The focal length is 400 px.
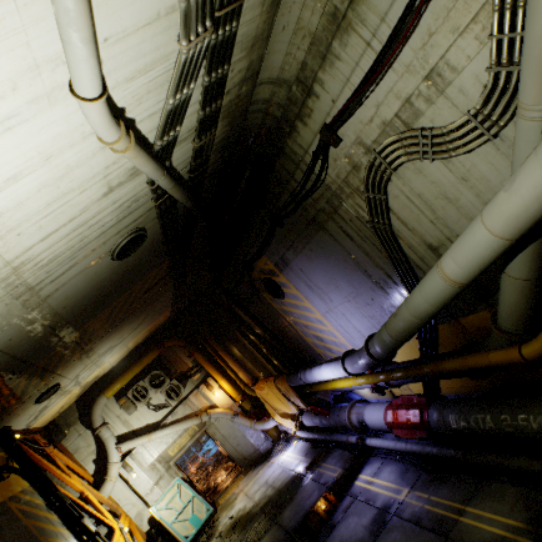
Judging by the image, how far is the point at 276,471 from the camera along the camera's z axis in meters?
13.8

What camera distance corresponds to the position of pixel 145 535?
14.4m

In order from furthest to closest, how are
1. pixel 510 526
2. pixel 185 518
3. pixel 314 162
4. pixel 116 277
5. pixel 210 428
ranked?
pixel 210 428, pixel 185 518, pixel 116 277, pixel 314 162, pixel 510 526

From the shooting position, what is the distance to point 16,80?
10.6 feet

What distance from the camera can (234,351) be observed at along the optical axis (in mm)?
17118

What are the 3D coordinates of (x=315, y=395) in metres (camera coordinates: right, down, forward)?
(1.36, 3.93, 12.22)

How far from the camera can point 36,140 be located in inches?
151

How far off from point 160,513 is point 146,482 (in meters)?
1.30

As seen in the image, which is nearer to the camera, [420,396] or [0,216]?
[0,216]

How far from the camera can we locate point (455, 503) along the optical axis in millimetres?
6431

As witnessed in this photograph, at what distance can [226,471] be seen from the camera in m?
18.4

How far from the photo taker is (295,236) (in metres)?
9.38

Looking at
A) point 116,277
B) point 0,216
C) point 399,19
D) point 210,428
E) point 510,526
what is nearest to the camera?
point 0,216

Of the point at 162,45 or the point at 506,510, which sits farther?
the point at 506,510

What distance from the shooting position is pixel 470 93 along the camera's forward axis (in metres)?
4.91

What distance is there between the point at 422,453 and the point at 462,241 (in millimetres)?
5144

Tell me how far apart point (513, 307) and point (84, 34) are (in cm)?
557

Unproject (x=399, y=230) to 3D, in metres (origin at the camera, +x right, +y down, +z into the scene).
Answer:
(2.16, -0.64, 7.00)

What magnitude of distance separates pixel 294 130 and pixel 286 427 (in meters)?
12.0

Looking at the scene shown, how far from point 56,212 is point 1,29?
244 centimetres

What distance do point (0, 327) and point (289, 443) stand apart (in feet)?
39.5

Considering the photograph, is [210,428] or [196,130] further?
[210,428]

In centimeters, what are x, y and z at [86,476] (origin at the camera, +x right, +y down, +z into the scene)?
(-715, 800, 1447)
